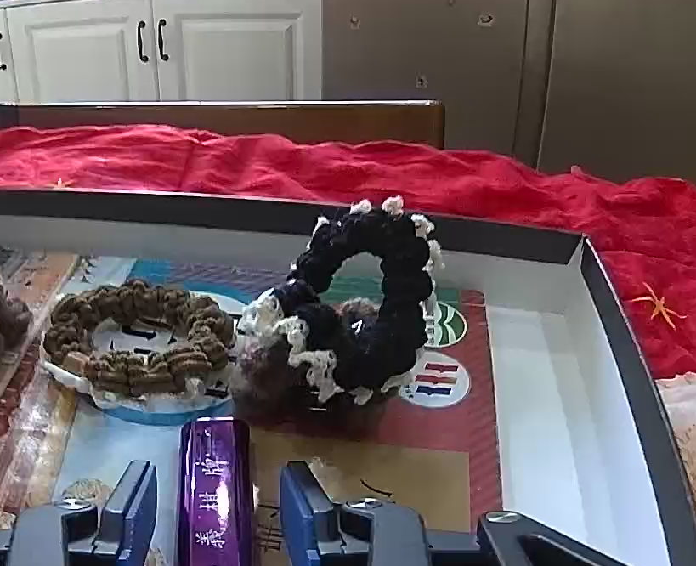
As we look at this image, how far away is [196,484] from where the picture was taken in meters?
0.167

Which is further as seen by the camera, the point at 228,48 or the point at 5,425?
the point at 228,48

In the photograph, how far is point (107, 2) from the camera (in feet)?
4.832

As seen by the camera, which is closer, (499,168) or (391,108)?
(499,168)

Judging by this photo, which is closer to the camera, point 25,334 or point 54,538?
point 54,538

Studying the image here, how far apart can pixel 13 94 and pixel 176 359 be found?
1774 millimetres

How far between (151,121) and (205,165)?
0.208 metres

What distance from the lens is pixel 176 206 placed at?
0.275 meters

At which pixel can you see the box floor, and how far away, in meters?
(557, 408), 0.219 meters

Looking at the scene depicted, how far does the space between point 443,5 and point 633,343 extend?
1.067 m

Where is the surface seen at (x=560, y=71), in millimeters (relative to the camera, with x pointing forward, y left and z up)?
(1154, -431, 412)

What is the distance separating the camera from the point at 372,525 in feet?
0.298

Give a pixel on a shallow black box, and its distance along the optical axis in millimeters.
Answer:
[630, 370], 199 millimeters

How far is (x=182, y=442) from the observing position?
7.28 inches

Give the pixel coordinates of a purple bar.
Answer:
(218, 518)

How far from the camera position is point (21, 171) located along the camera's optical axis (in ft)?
1.260

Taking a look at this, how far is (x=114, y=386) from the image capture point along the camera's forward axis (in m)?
0.191

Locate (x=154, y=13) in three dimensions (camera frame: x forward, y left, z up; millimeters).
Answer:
(1487, 474, 711)

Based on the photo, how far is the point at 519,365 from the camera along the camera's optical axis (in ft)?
0.779

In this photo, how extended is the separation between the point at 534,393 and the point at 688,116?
121.0 centimetres
